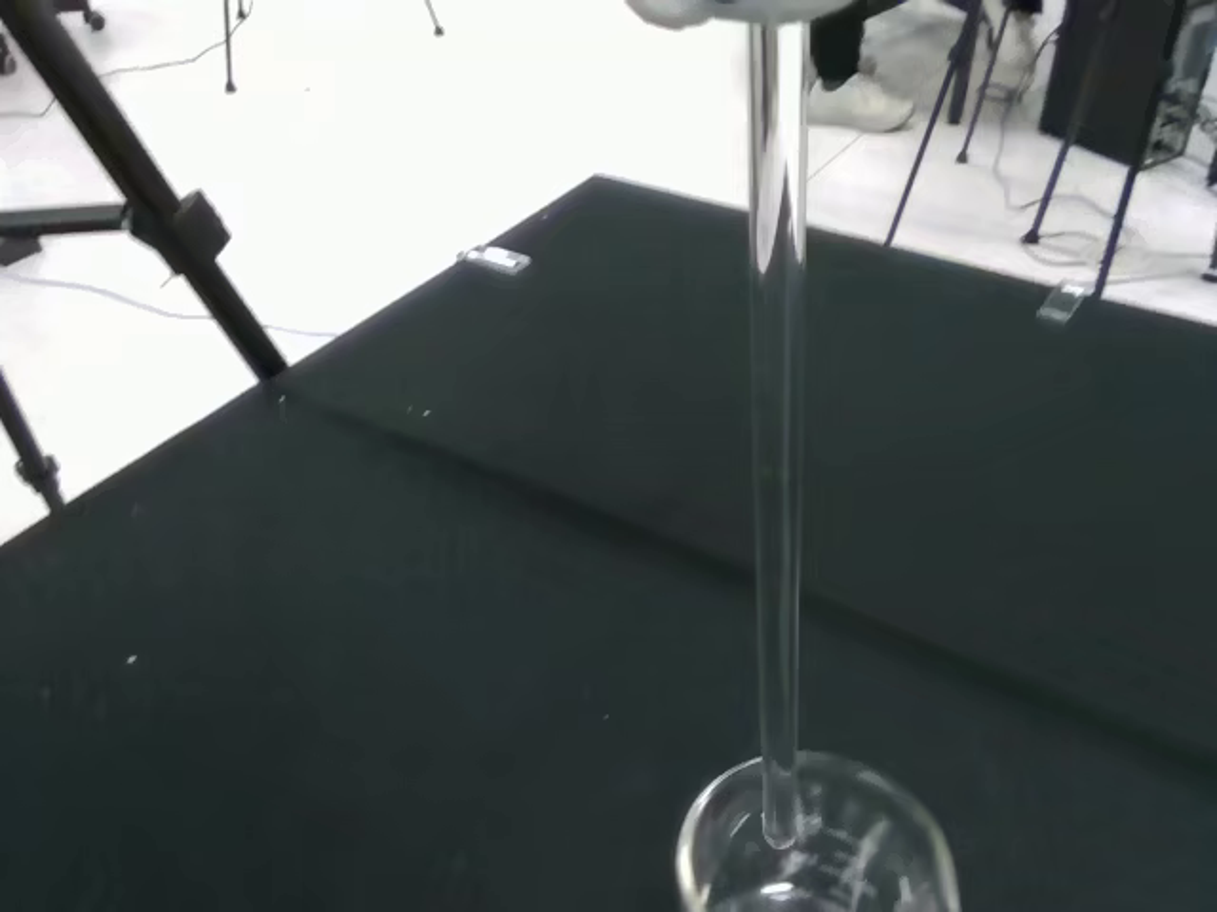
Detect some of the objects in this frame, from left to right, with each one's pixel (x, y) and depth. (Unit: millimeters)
1. black tripod: [187, 232]; 630 mm
2. white shoe: [860, 103]; 2989 mm
3. black box: [1138, 35]; 2552 mm

